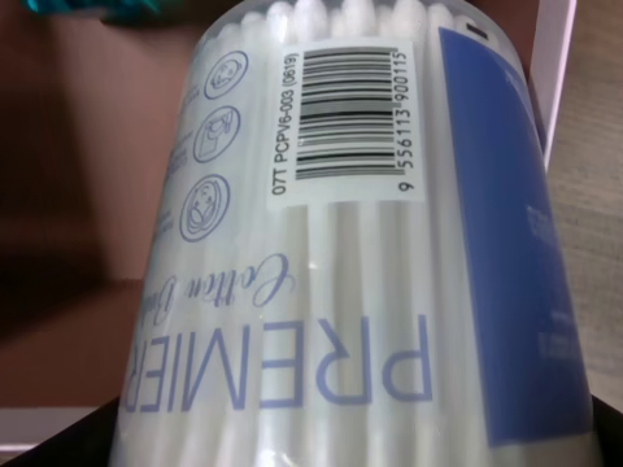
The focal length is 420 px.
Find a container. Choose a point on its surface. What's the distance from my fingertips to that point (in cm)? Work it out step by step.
Where the fingertips would meet: at (365, 386), depth ≈ 9.5 cm
Container: at (357, 335), depth ≈ 5.3 cm
Forward = object depth − fingertip depth = 5.3 − 9.5 = -4.2 cm
Right of the fingertips ≈ -0.1 cm
Down from the fingertips ≈ -2.2 cm
Total distance = √(forward² + right² + down²) = √((-4.2)² + (-0.1)² + (-2.2)²) = 4.7 cm
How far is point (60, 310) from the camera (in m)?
0.175
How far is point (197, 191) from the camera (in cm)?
6.8
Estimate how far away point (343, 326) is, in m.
0.054
